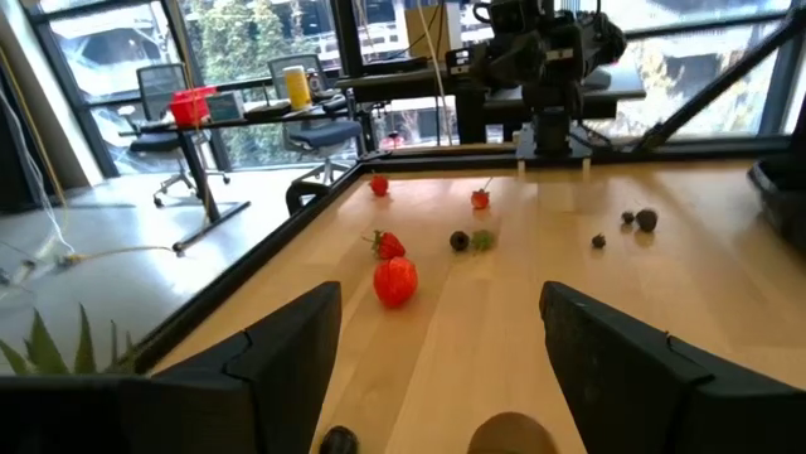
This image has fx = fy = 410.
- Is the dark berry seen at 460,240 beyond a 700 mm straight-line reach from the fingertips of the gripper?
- no
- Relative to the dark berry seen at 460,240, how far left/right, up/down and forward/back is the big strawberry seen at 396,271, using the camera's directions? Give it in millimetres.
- left: 76 mm; down: 29 mm; back: 101 mm
